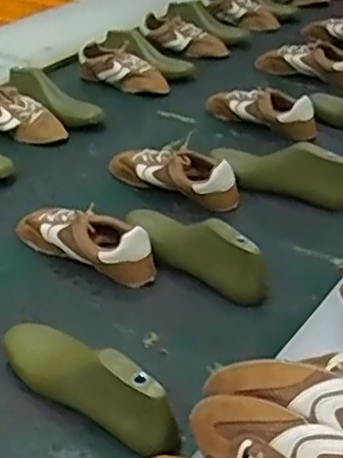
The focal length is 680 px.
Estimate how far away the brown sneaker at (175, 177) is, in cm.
105.1
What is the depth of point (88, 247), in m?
0.874
